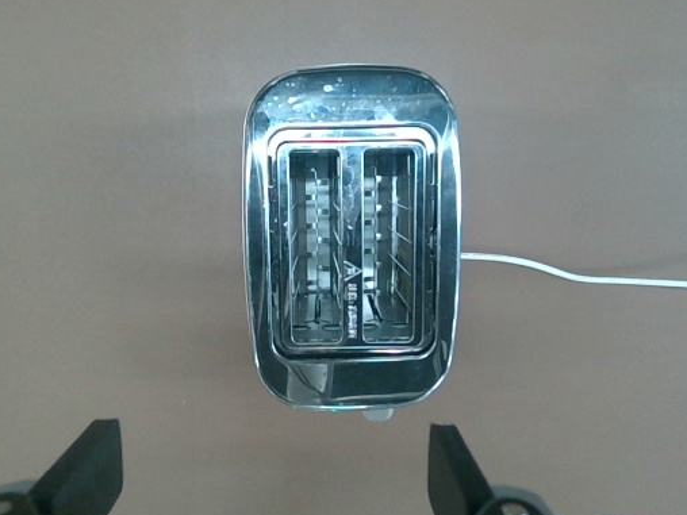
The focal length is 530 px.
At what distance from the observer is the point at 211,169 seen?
0.537m

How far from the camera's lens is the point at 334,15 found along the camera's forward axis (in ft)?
1.710

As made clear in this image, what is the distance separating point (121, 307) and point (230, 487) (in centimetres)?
23.8

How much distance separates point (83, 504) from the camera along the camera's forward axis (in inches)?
4.88

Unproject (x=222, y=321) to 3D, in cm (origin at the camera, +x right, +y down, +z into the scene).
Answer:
(-13.1, 6.9, 56.1)

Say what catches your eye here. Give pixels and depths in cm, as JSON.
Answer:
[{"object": "toaster", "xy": [349, 258], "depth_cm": 37.6}]

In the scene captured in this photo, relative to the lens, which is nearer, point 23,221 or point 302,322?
point 302,322

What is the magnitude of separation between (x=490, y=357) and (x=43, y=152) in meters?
0.524

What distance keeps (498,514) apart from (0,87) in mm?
602

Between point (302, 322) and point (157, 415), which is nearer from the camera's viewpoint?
point (302, 322)

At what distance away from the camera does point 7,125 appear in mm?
518

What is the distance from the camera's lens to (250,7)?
515mm

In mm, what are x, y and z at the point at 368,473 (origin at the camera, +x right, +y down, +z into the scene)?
(28, 244, 596)

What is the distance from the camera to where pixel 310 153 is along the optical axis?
14.39 inches

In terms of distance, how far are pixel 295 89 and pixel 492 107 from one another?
268 millimetres

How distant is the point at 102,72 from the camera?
1.693ft

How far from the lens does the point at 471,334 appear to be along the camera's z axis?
0.579 m

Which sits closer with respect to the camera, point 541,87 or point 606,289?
point 541,87
